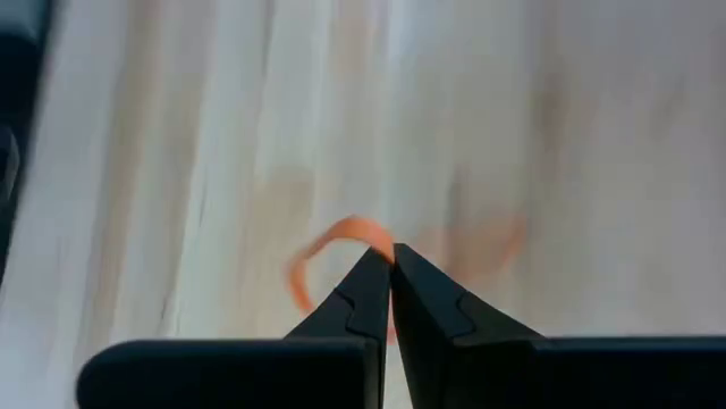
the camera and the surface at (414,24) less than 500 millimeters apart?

yes

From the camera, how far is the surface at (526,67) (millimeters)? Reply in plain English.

The range from the camera to the surface at (526,67) is 224 millimeters.

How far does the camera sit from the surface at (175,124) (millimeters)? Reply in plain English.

The depth of the surface at (175,124) is 258 millimeters.

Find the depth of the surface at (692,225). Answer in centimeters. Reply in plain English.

The z-distance from the camera to the surface at (692,225) is 19.9 centimeters.

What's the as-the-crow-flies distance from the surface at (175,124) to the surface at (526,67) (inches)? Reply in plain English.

As the crow flies, the surface at (175,124) to the surface at (526,67) is 9.3 inches.

